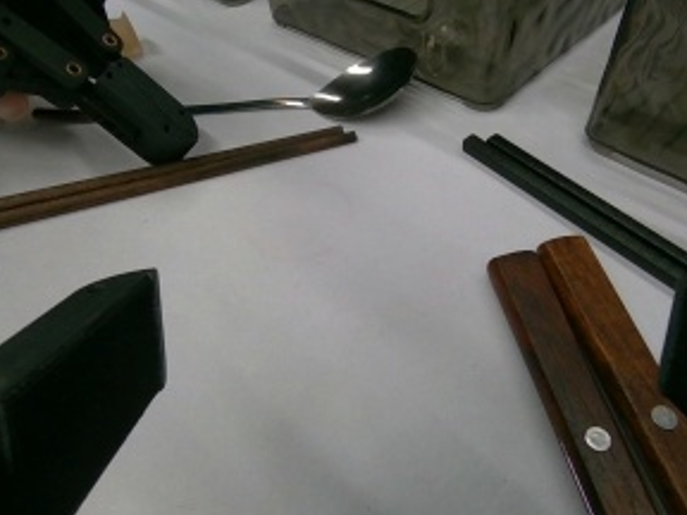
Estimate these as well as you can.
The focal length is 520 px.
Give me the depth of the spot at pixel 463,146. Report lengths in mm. 205 mm
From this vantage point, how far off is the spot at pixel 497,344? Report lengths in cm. 15.0 cm
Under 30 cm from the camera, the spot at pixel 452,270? yep
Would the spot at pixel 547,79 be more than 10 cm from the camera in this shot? yep
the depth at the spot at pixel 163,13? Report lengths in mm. 313 mm
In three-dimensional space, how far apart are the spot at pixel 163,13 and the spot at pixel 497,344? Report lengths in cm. 28.4 cm
